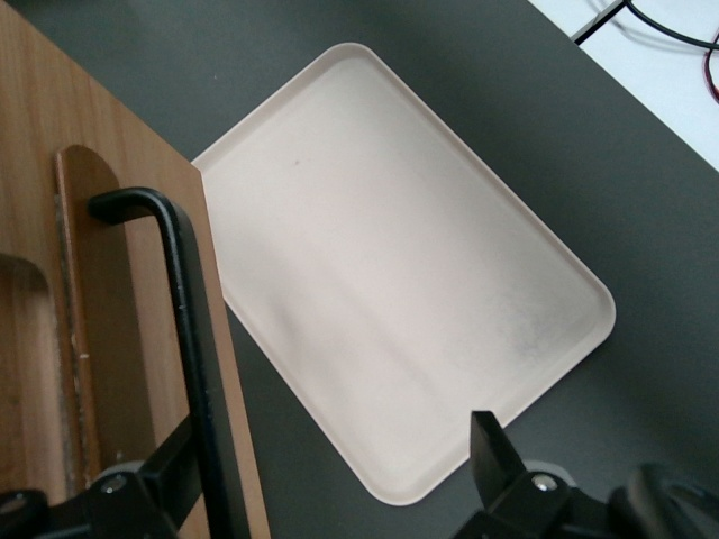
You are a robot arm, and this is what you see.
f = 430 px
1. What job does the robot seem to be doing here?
It's hard to be sure from one photo, but it may be working with the wooden piece that has a black handle, near an empty tray.
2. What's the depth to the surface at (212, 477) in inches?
5 in
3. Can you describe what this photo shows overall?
A shallow, pale tray with rounded corners lies on a dark grey surface. On the left is a wooden piece with a black bar-shaped handle, and black gripper parts show along the bottom edge. Some dark cables are visible on a white area in the top right corner.
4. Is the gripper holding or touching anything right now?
Nothing clearly; its jaws look open.
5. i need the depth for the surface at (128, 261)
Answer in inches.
7 in
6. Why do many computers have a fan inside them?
The fan moves air through the computer to keep its parts from overheating.
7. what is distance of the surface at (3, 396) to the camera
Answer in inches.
5 in
